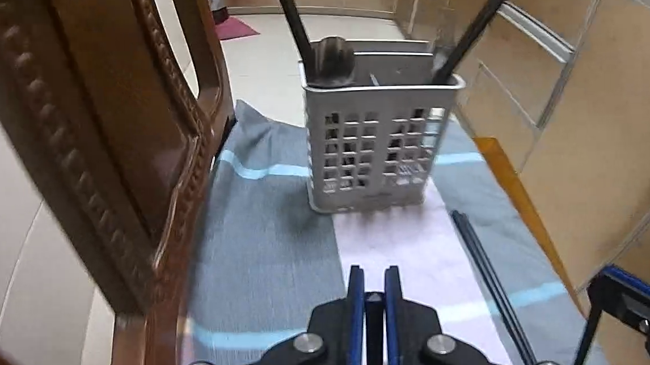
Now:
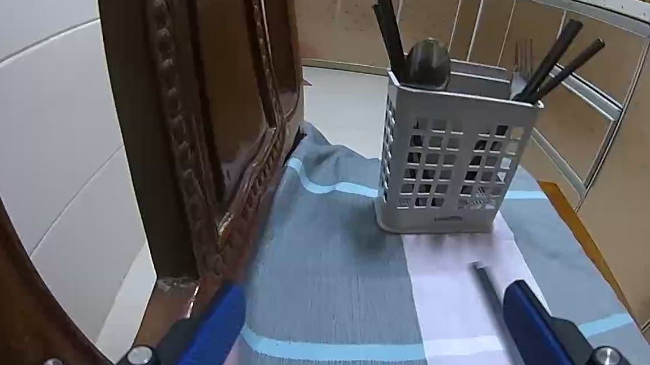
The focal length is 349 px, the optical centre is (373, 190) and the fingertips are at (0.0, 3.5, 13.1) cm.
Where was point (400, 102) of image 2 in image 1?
[309, 102]
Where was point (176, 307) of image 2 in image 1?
[133, 349]
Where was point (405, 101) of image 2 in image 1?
[313, 100]
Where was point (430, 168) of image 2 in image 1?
[349, 155]
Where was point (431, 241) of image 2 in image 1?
[361, 218]
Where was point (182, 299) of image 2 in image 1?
[136, 338]
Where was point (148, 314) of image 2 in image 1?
[114, 353]
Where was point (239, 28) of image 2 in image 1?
[142, 59]
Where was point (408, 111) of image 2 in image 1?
[318, 109]
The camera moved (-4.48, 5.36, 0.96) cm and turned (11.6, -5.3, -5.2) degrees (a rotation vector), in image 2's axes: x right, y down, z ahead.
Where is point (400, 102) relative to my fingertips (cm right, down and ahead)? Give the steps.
Match in image 1: (309, 102)
Lens distortion: small
Without the rotation = (309, 102) rotated by (-11.6, 5.3, 5.2) degrees = (348, 171)
Parallax in y = 171 - 102 = 69 px
Pixels from centre = 171 - 190 = -19 px
Depth = (focal length * move down - pixels from centre * move ahead) / parallax = (349 * 5.36 - (-19) * 0.96) / 69 = (1870.64 - (-18.24)) / 69 = 1888.88 / 69 = 27.4 cm
Right of the camera = (x - centre x) * depth / focal length = (400 - 373) * 27.4 / 349 = 2.1 cm
Down from the camera = (y - centre y) * depth / focal length = (102 - 190) * 27.4 / 349 = -6.9 cm
Offset = (right, down, depth) - fingertips = (2.1, -6.9, 27.4) - (0.0, 3.5, 13.1) = (2.1, -10.4, 14.3) cm
If I closed now, would that point be between the fingertips? no
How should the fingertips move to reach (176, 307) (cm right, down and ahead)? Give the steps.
Match in image 1: (133, 349)
Lens distortion: too large to triangulate
Depth by eye ~ 14.3 cm
Right of the camera ~ -9.6 cm
Down from the camera ~ 5.7 cm
Offset = (right, down, depth) - fingertips = (-9.6, 5.7, 14.3) - (0.0, 3.5, 13.1) = (-9.6, 2.2, 1.2) cm
If I closed now, would that point be between the fingertips? no
